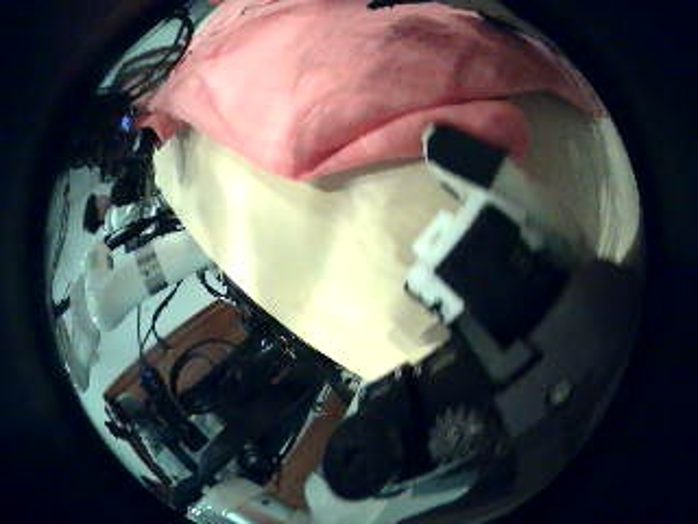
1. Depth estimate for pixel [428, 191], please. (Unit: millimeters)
69
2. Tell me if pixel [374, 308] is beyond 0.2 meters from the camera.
No
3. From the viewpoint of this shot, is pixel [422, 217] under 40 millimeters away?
No
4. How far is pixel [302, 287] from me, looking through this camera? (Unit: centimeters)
13.7
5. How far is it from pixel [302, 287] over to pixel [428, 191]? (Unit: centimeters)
11.6
